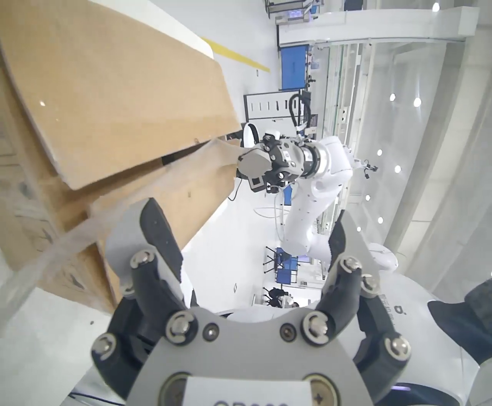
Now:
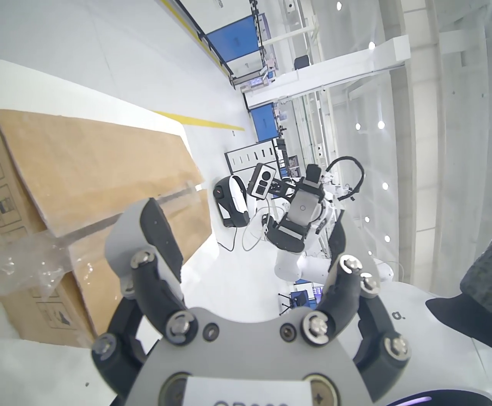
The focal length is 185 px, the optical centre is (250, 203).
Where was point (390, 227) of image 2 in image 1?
[388, 210]
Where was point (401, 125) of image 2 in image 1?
[438, 108]
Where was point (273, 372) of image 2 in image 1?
on the gripper
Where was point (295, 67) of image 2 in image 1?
[344, 8]
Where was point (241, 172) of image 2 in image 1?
[258, 121]
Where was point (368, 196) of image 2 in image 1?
[376, 175]
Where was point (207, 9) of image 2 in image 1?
out of view
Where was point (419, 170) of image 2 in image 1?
[438, 162]
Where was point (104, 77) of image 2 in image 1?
out of view
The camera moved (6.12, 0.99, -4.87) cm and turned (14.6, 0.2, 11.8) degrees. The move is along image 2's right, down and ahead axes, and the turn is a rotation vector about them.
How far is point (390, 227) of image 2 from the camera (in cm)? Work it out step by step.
In image 1: (388, 210)
Lens distortion: small
Corrected for the turn = (388, 210) rotated by (-14.6, -0.2, -11.8) degrees = (394, 229)
Disparity in x = 394 - 390 = 4 px, too small to triangulate
Depth by eye ~ 623.1 cm
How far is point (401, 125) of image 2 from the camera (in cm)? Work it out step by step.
In image 1: (438, 108)
Lens distortion: too large to triangulate
Depth by eye ~ 467.8 cm
